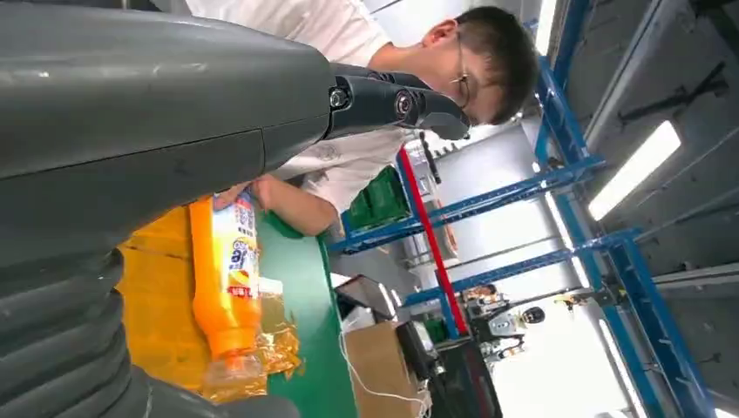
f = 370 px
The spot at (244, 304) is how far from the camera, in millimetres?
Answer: around 448 mm
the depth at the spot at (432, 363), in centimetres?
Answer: around 77.0 cm
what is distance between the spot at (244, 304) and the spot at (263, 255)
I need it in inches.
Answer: around 7.0 in
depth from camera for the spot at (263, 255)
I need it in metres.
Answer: around 0.620 m
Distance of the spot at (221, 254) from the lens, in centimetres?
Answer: around 45.4 cm
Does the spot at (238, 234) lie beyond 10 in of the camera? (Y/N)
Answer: Y
